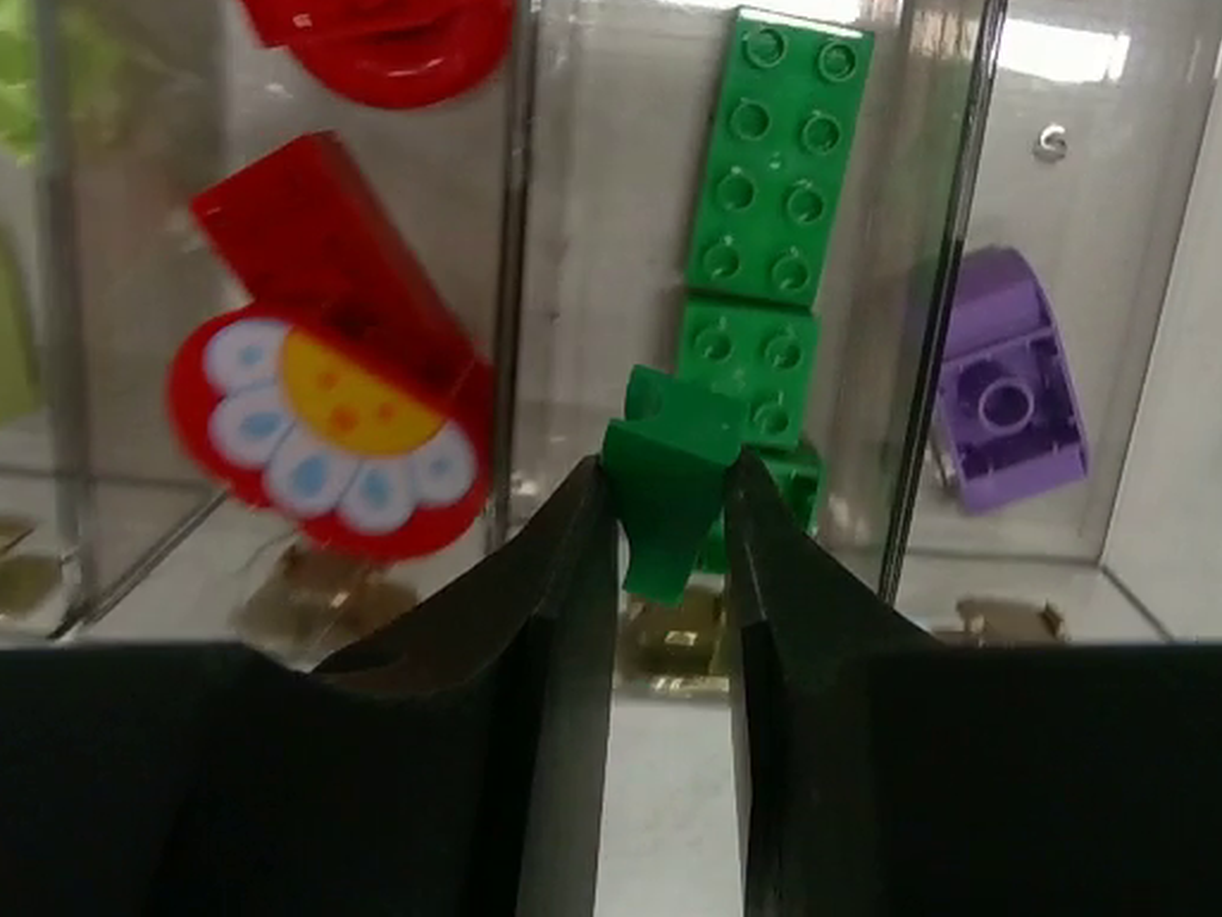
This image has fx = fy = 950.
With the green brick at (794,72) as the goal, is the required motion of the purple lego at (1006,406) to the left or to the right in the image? left
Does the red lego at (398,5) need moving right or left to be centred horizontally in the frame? right
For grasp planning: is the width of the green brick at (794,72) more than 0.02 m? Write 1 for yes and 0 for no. 1
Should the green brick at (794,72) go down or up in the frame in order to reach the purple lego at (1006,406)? down
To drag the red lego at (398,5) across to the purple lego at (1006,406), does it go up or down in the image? down
